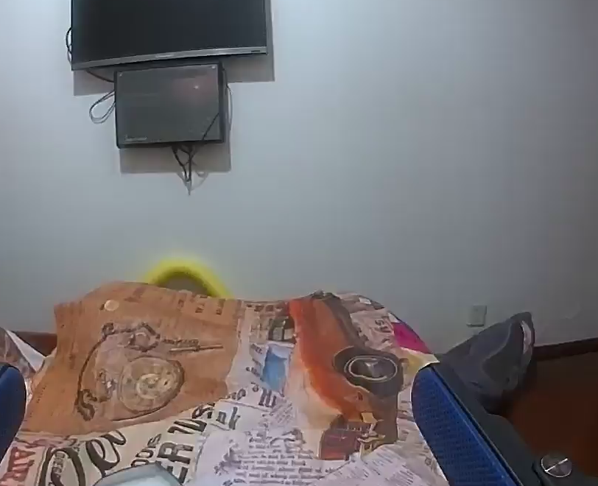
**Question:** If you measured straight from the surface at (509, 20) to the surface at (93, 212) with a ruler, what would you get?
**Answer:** 1.85m.

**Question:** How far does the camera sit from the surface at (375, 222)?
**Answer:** 1.70m.

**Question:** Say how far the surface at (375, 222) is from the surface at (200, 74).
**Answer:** 0.82m.

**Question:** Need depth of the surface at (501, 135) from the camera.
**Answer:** 1.66m.

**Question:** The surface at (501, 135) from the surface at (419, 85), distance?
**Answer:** 0.40m.

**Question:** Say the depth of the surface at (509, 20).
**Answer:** 1.57m.

